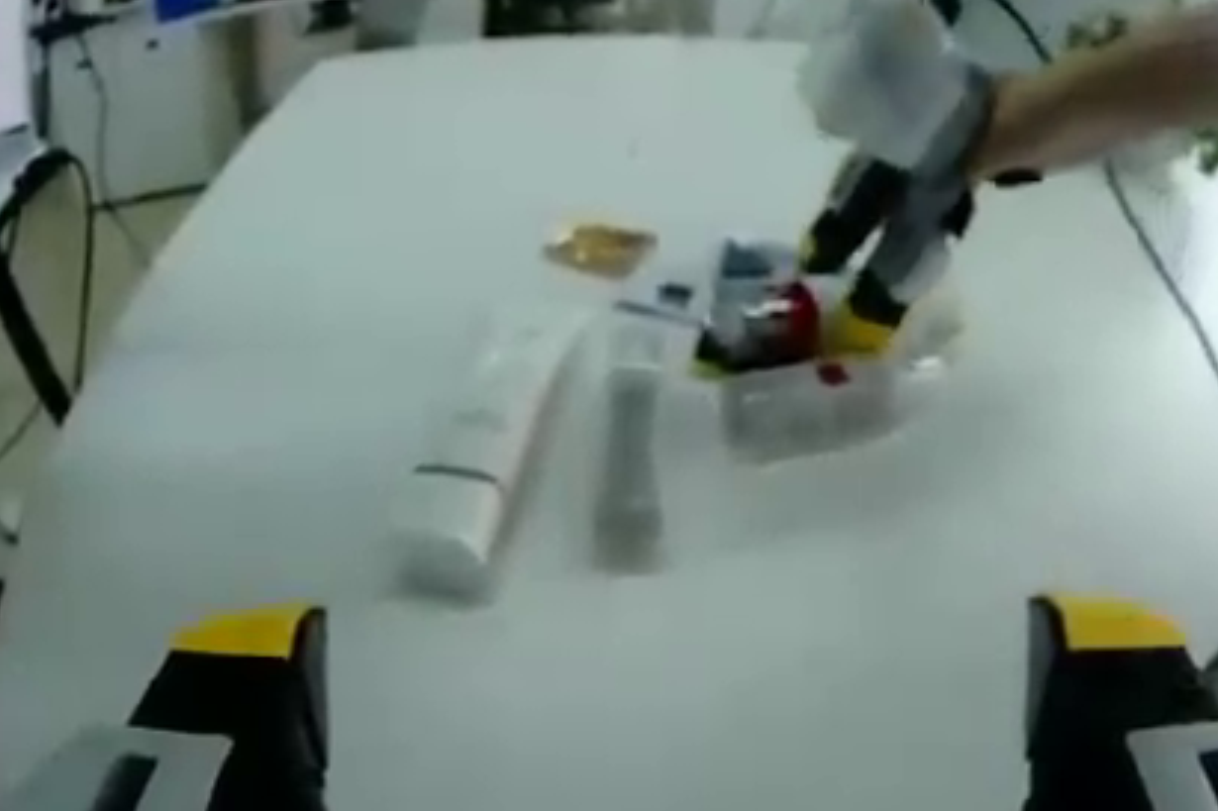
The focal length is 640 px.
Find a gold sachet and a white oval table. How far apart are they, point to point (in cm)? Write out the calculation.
Gold sachet: pixel (595, 245), depth ≈ 45.7 cm
White oval table: pixel (690, 797), depth ≈ 17.3 cm
Offset across the image ≈ 22.9 cm
Depth offset = 45.7 - 17.3 = 28.4 cm
Total distance = sqrt(offset across the image^2 + depth offset^2) = sqrt(22.9^2 + 28.4^2) = 36.5 cm
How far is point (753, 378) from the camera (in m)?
0.312
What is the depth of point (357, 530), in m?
0.247
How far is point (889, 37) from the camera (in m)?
0.236
